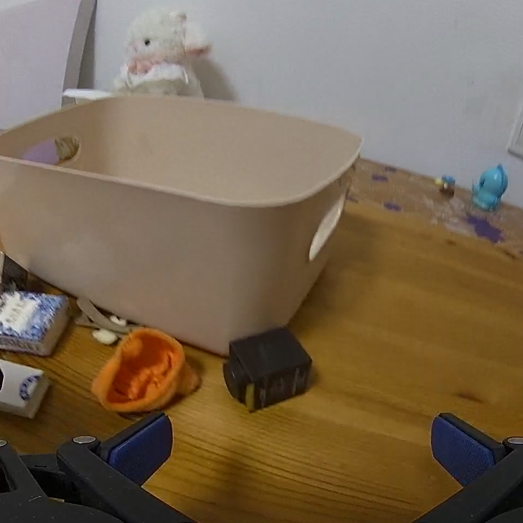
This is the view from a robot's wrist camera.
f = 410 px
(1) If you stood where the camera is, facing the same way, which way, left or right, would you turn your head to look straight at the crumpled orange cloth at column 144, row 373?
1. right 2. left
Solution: 2
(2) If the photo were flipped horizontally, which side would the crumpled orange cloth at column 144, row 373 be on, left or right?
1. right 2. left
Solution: 1
